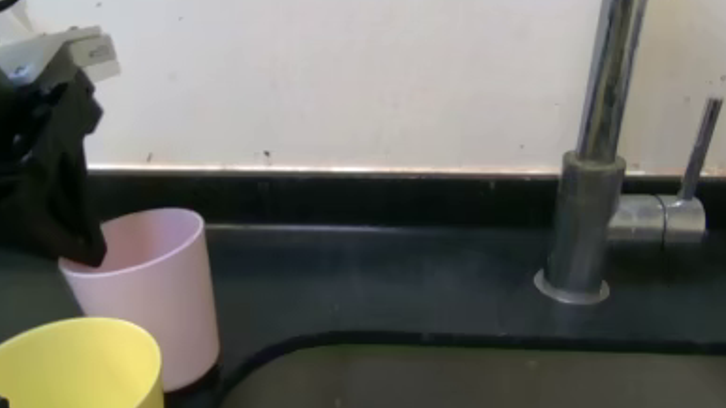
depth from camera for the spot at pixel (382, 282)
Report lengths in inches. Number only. 17.2
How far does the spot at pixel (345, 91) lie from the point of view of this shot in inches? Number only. 18.7
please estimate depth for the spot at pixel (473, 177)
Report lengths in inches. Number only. 19.3
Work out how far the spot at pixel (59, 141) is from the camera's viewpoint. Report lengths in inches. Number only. 10.4
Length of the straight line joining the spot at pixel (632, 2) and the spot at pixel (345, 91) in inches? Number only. 8.1
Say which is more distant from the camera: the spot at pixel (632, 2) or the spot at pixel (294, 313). spot at pixel (294, 313)
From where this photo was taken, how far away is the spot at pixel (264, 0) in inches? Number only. 17.7
